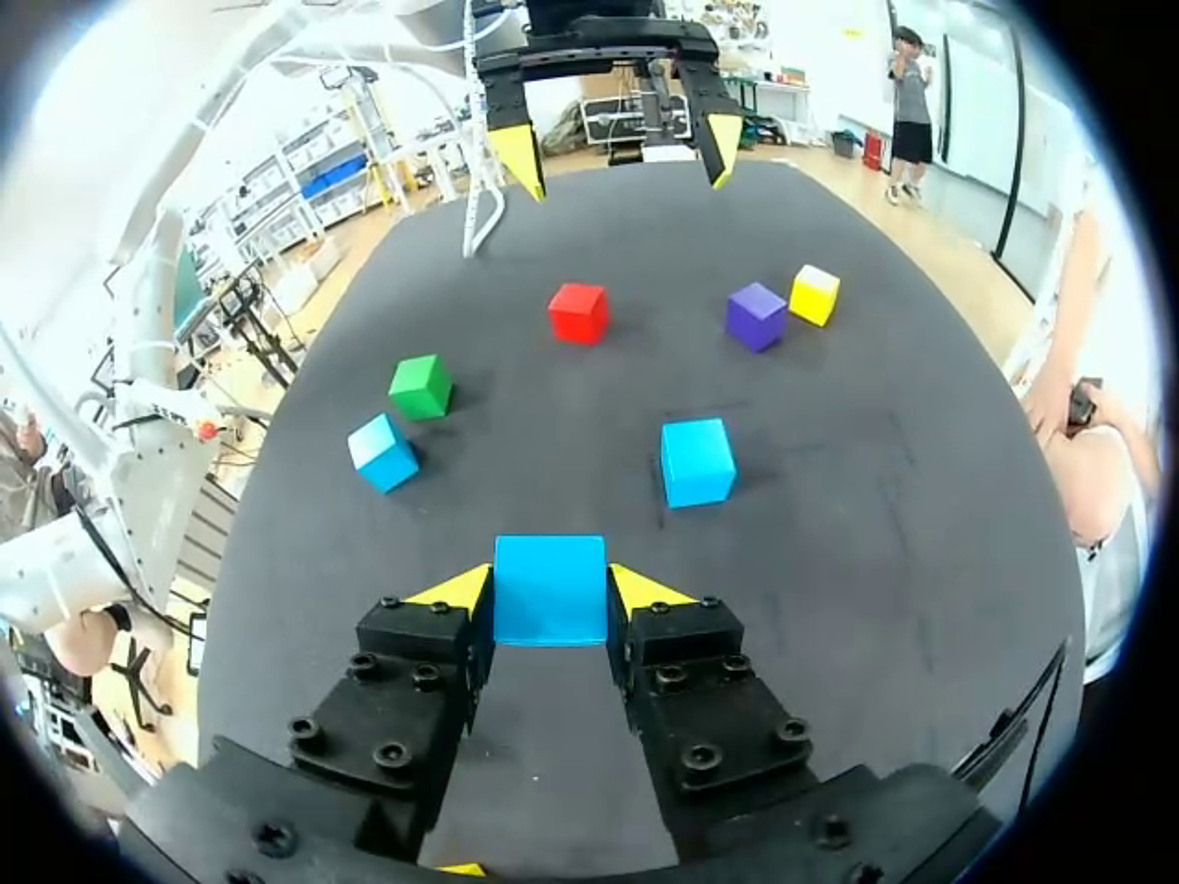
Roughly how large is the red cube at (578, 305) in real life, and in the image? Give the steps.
Actual size ≈ 4.2 cm
Opposite edges: (578, 284), (578, 343)
Size in the image = 343 - 284 = 59 px
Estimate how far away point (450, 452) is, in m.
0.233
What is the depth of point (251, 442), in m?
1.515
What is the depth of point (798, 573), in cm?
14.9
